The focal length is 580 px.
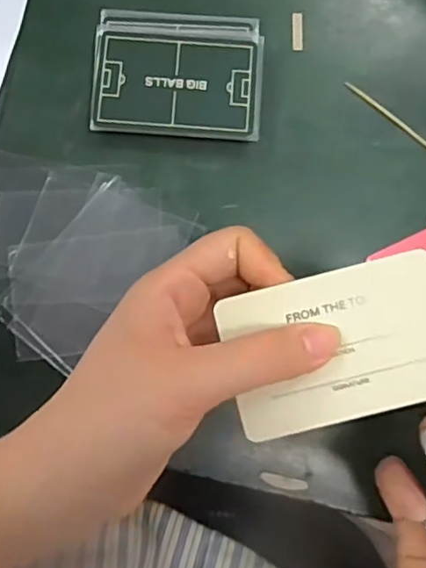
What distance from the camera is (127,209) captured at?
0.302 m

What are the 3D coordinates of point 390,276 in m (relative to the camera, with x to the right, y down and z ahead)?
(0.067, -0.004, 0.226)

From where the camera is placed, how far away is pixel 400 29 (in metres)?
0.311

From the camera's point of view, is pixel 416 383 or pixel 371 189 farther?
pixel 371 189

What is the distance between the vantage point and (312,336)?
0.720 ft

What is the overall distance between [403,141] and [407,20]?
70 millimetres

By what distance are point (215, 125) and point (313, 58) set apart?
0.230ft

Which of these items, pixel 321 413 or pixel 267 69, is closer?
pixel 321 413

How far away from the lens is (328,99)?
0.309 m

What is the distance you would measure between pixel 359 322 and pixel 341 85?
14.9 centimetres

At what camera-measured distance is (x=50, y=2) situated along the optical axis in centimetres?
30.3

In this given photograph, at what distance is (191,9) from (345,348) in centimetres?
20.6

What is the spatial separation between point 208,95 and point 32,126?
0.096 metres

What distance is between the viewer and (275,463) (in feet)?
1.036

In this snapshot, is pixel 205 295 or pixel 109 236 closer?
pixel 205 295

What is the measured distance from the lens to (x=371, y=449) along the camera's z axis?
31.1cm

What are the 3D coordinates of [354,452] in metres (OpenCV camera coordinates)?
(0.071, 0.083, 0.314)

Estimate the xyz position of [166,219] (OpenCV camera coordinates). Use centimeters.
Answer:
(-2.4, -3.5, 30.2)

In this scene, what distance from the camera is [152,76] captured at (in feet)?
0.965

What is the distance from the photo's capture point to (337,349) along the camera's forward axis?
226mm

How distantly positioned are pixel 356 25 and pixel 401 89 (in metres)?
0.044
